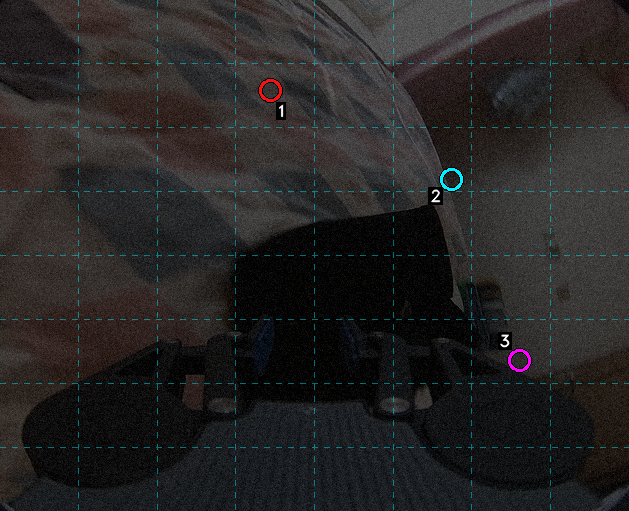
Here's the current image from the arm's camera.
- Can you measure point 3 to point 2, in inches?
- 53.7 in.
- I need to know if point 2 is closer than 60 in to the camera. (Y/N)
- N.
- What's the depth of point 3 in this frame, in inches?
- 53.4 in.
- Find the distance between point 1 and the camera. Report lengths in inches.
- 17.9 in.
